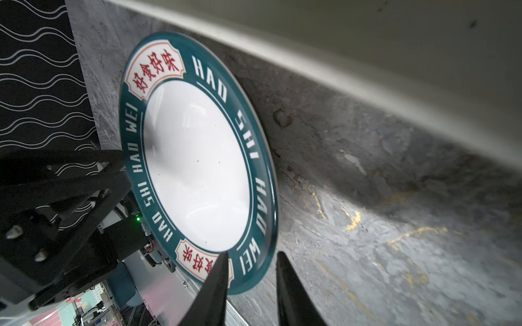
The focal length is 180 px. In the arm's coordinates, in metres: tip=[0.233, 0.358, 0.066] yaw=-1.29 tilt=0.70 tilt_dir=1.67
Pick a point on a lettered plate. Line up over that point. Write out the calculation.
Lettered plate: at (198, 159)
Where the gripper would land: (263, 248)
Offset right in the picture ~ -0.070 m
Offset up in the picture ~ 0.031 m
Picture right, in the arm's axes = (cos(yaw), sin(yaw)) = (cos(-1.29), sin(-1.29)) = (0.277, -0.961)
Picture up, in the arm's axes = (-sin(yaw), cos(yaw)) = (0.961, 0.277)
Move = offset right * picture right + offset up * picture up = -0.070 * (0.277, -0.961) + 0.031 * (0.961, 0.277) = (0.010, 0.076) m
Target = tip + move = (0.233, 0.358) + (0.010, 0.076) = (0.243, 0.434) m
Distance to move = sqrt(0.010**2 + 0.076**2) = 0.077 m
Lined up before moving (within 0.02 m)? 0.077 >= 0.02, so no
